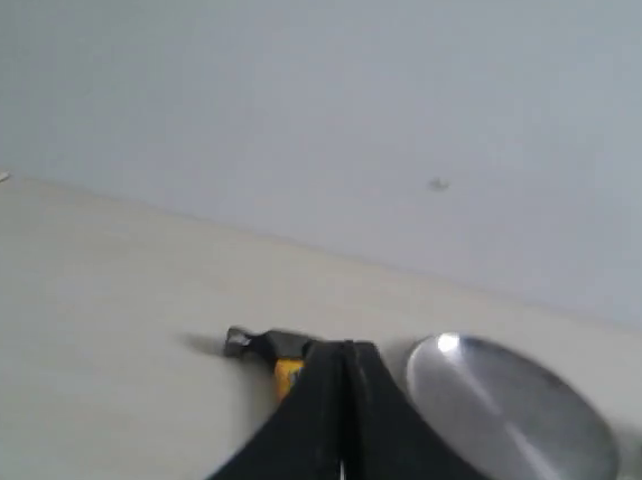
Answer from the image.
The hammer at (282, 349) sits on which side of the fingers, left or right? left
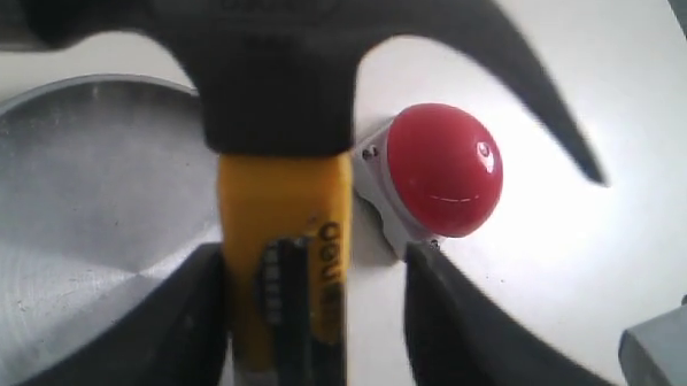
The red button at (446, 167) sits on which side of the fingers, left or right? right
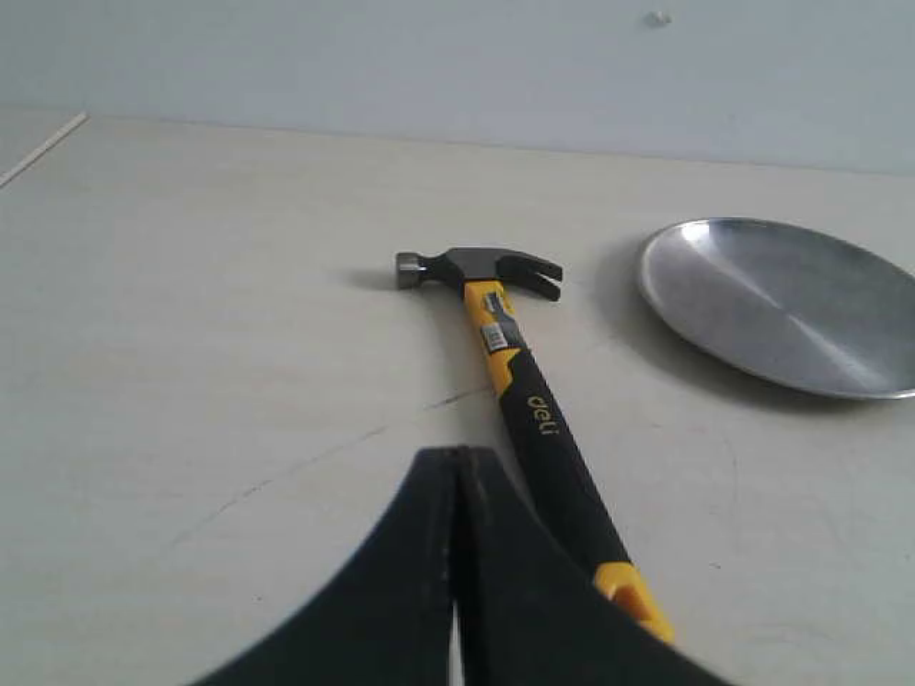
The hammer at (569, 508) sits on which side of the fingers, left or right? right
